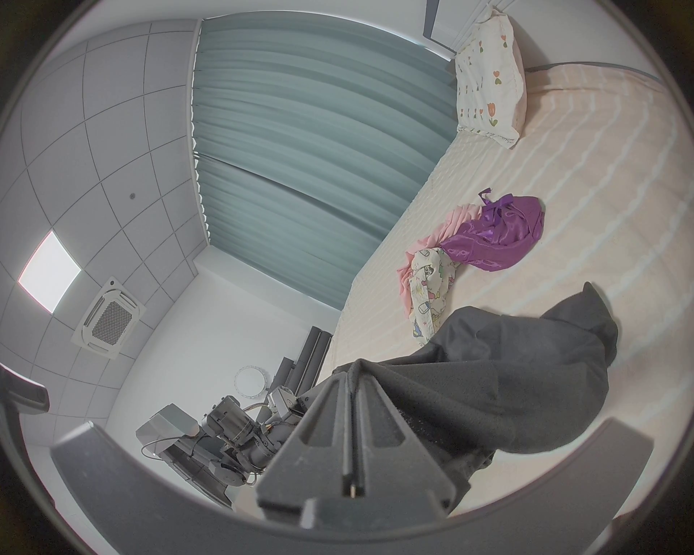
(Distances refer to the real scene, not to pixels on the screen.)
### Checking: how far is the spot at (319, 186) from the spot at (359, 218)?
20.1 in

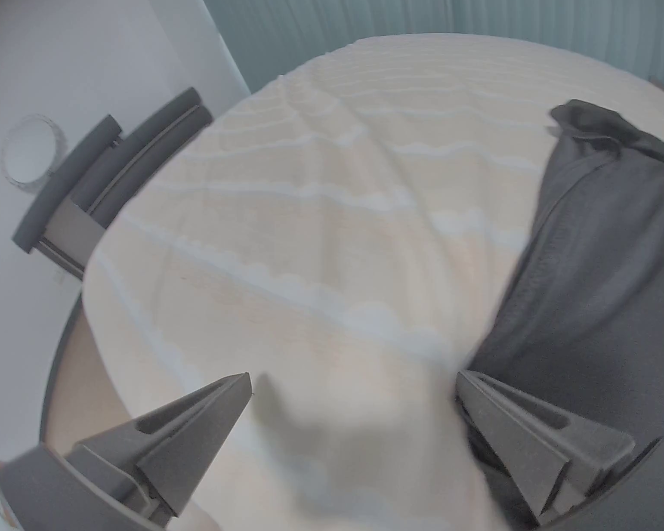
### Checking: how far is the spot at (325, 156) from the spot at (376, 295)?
5.7 in

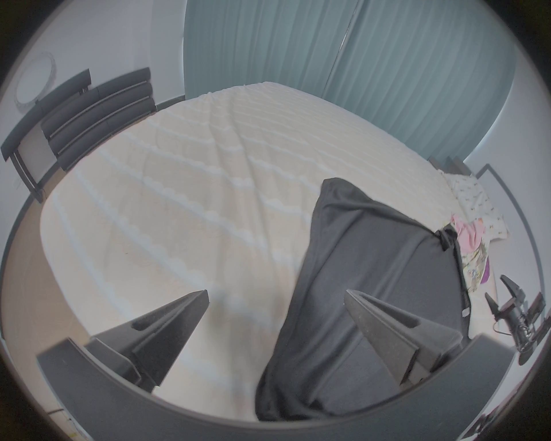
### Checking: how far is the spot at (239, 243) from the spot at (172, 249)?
3.3 in

